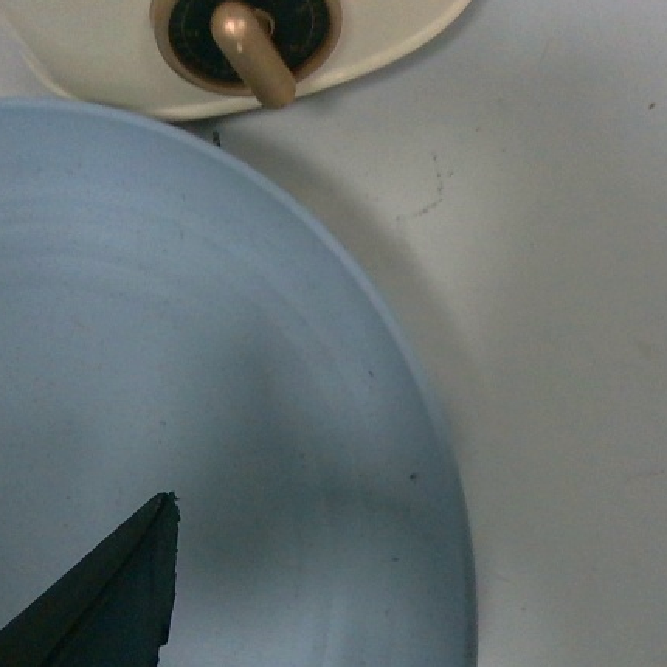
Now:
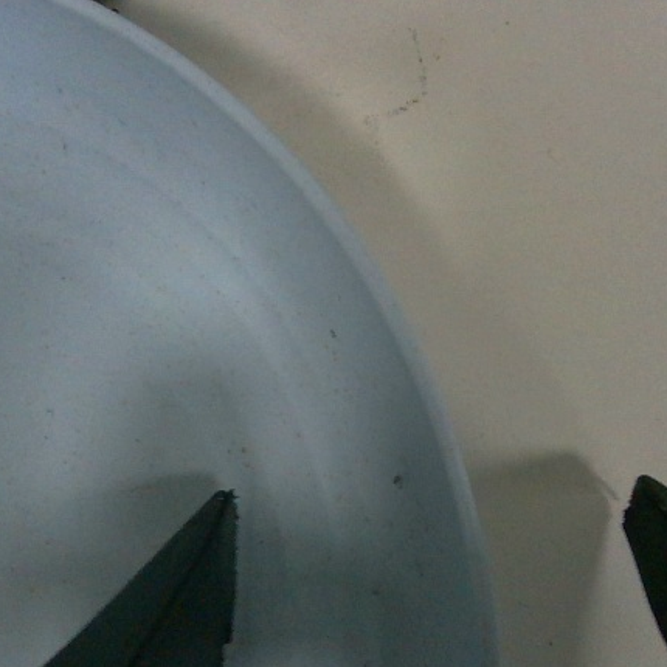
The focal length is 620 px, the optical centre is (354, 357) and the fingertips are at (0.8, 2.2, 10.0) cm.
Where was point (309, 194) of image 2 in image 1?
[358, 283]
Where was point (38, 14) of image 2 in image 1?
[168, 147]
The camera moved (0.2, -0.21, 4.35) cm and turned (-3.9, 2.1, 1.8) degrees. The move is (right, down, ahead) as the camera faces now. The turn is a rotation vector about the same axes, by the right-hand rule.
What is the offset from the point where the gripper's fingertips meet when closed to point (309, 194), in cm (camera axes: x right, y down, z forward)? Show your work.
Same point in image 1: (358, 283)
Lens distortion: small
Corrected for the turn = (358, 283) rotated by (3.9, -2.1, -1.8) degrees = (332, 240)
Disparity in y = 240 - 194 = 46 px
Pixels from centre = 240 - 357 = -117 px
Depth = (focal length × move down - pixels from centre × move ahead) / disparity = (620 × (-0.21) - (-117) × 4.35) / 46 = (-130.2 - (-508.95)) / 46 = 378.75 / 46 = 8.2 cm
Right of the camera = (x - centre x) × depth / focal length = (309 - 354) × 8.2 / 620 = -0.6 cm
Down from the camera = (y - centre y) × depth / focal length = (194 - 357) × 8.2 / 620 = -2.2 cm
Offset = (right, down, depth) - fingertips = (-0.6, -2.2, 8.2) - (0.8, 2.2, 10.0) = (-1.4, -4.4, -1.8) cm
Between the fingers? no
